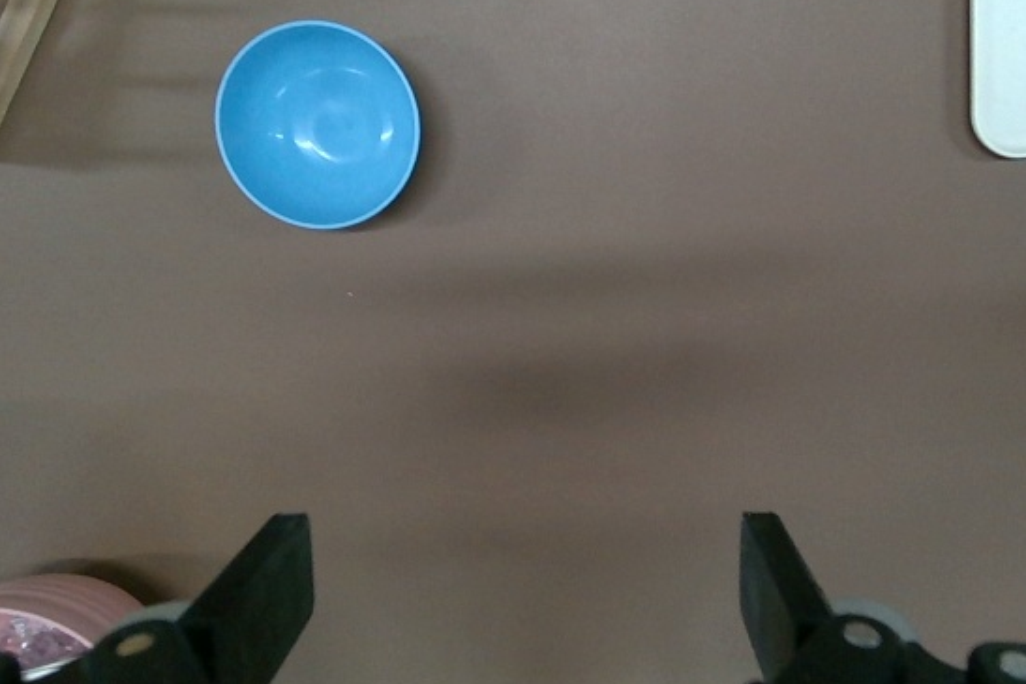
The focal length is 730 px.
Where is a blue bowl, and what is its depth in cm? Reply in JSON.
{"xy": [316, 113], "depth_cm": 51.1}
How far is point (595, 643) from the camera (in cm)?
59.7
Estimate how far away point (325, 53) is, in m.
0.489
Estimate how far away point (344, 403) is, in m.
0.563
